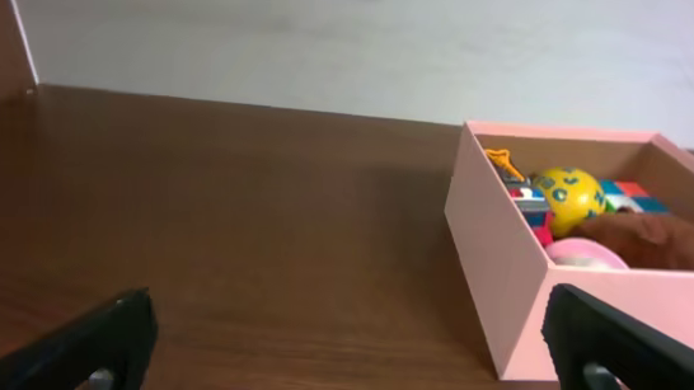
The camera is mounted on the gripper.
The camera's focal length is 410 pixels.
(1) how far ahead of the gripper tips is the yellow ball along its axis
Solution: Around 9.5 in.
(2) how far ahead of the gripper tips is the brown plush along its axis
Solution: Around 6.6 in.
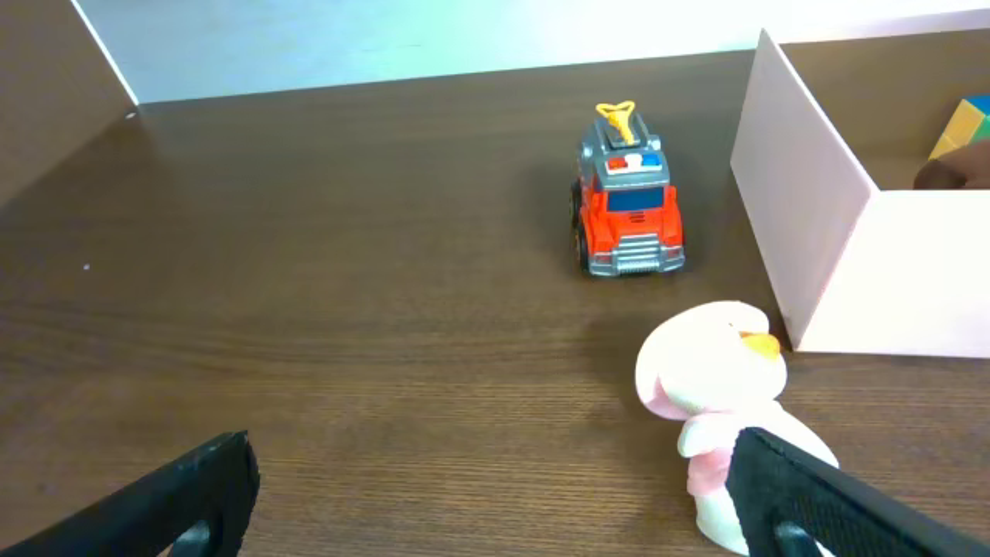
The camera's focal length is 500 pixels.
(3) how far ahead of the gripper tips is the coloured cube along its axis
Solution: Around 10.1 in.
